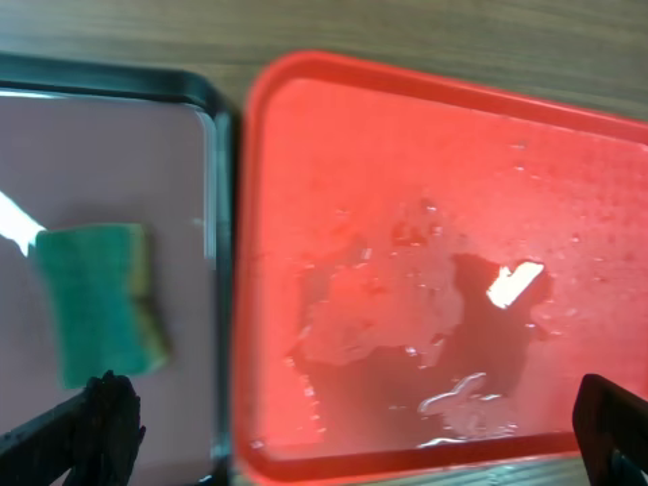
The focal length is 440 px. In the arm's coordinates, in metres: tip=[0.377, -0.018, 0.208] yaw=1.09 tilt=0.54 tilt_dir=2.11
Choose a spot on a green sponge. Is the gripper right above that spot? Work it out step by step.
Green sponge: pixel (91, 257)
Where the gripper would land: (260, 292)
Error right in the image ≈ -0.097 m
Error up in the image ≈ 0.025 m
Image right, in the arm's axes = (cos(yaw), sin(yaw)) = (cos(1.09), sin(1.09)) = (0.462, 0.887)
Image up, in the arm's axes = (-sin(yaw), cos(yaw)) = (-0.887, 0.462)
Move = error right × image right + error up × image up = -0.097 × (0.462, 0.887) + 0.025 × (-0.887, 0.462) = (-0.067, -0.074) m
Goal = tip + move = (0.377, -0.018) + (-0.067, -0.074) = (0.310, -0.092) m
Distance to move = √((-0.067)² + (-0.074)²) = 0.100 m
Lined up (within 0.02 m)? 0.100 ≥ 0.02, so no
